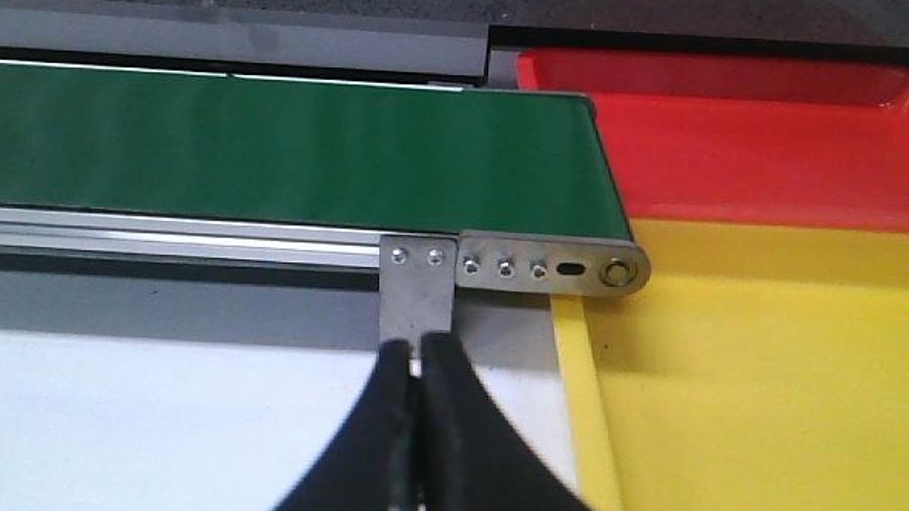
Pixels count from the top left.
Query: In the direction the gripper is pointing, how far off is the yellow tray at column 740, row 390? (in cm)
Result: 18.9 centimetres ahead.
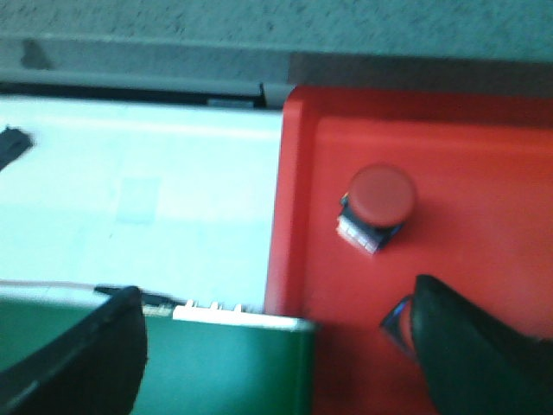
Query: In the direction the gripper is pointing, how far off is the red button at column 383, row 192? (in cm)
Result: 13.0 centimetres ahead.
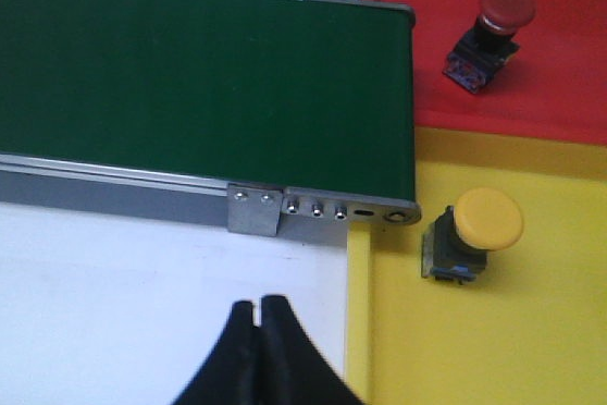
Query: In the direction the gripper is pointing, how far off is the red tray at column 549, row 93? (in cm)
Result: 33.8 centimetres ahead.
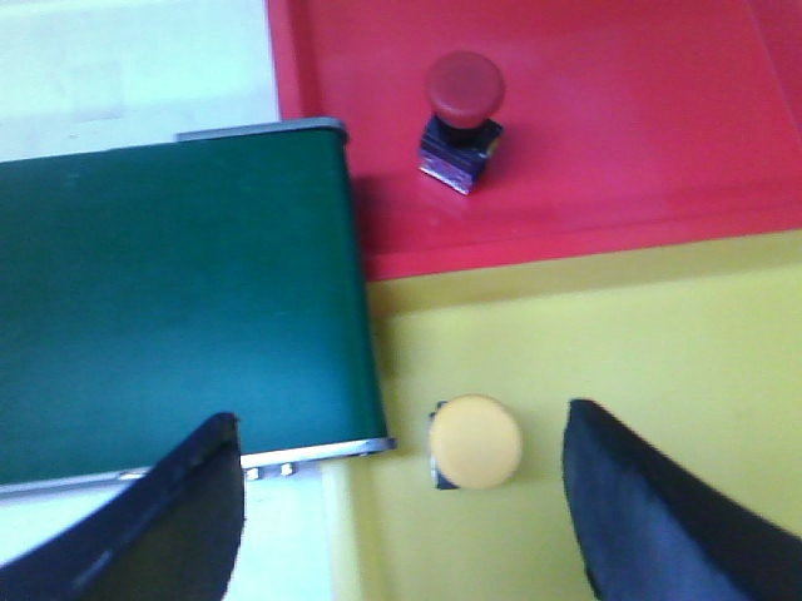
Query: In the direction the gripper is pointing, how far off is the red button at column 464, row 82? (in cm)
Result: 21.3 centimetres ahead.
